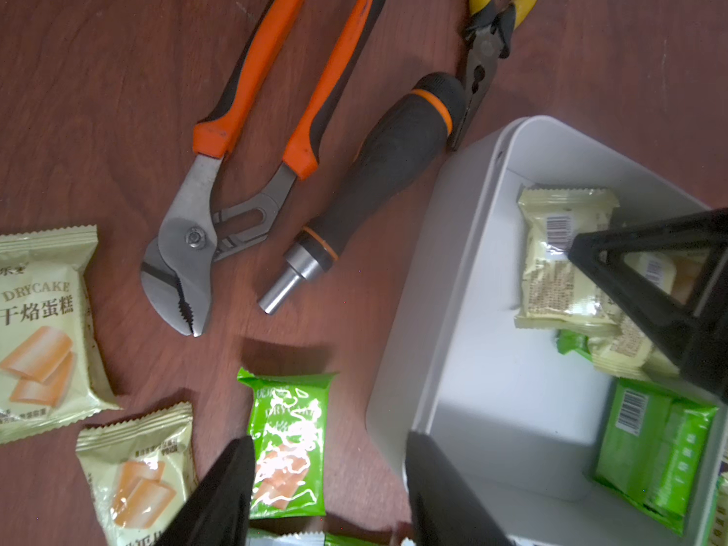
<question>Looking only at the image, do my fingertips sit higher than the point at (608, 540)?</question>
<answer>yes</answer>
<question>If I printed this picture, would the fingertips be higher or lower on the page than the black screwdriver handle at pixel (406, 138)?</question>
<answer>lower</answer>
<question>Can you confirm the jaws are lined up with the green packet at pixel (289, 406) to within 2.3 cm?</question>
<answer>no</answer>
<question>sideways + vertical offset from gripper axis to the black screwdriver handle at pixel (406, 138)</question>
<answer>right 3.7 cm, then up 6.3 cm</answer>
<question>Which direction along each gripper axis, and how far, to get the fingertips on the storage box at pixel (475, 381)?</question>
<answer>right 9.1 cm, then down 7.4 cm, then forward 9.3 cm</answer>
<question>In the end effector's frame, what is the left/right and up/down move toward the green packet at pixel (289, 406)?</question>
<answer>left 2.3 cm, then down 5.2 cm</answer>
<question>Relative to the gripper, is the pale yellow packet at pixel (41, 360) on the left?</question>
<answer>yes</answer>
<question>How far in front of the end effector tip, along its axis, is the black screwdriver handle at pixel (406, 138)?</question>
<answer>11.4 cm</answer>
